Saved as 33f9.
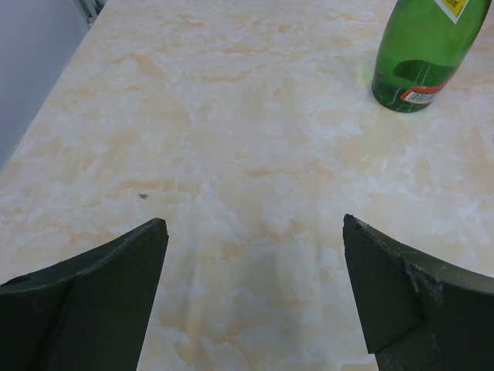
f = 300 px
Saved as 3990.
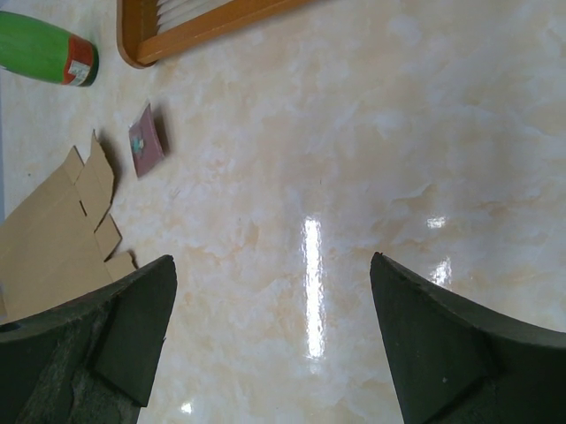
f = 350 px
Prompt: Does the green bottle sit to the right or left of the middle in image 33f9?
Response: right

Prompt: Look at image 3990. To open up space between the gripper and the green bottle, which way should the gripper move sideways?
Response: right

